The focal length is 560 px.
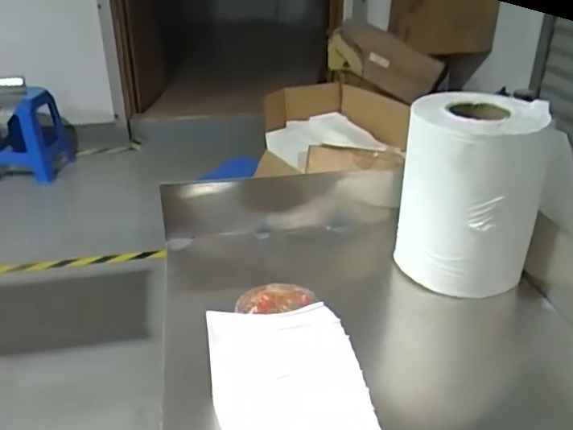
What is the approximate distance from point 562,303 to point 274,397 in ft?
1.579

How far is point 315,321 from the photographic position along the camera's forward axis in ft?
1.682

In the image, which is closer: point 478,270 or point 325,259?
point 478,270

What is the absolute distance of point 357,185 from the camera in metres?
0.879

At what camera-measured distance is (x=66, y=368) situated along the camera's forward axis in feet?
5.796

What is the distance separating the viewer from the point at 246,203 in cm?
84.8

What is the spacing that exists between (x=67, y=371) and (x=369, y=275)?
1.213 meters

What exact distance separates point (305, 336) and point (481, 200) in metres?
0.319

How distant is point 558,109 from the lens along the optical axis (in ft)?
7.373

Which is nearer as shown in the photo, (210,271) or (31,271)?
(210,271)

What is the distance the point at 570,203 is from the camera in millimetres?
710

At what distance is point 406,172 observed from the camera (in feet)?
2.543

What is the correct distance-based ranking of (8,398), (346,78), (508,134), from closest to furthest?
(508,134) → (8,398) → (346,78)

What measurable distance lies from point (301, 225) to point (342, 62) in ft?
6.630

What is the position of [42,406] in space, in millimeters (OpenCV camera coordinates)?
(-735, 575, 1672)

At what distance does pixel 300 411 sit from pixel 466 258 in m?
0.390

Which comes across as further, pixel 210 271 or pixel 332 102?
pixel 332 102

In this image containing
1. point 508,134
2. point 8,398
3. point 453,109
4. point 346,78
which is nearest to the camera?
point 508,134

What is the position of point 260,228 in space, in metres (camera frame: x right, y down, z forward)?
(-0.042, 0.021, 0.882)

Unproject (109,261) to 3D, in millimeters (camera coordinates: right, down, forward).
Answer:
(-840, 219, 2630)

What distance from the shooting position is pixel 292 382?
45.5 centimetres

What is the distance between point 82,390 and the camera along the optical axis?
1.663m

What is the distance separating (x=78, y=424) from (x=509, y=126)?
1438mm
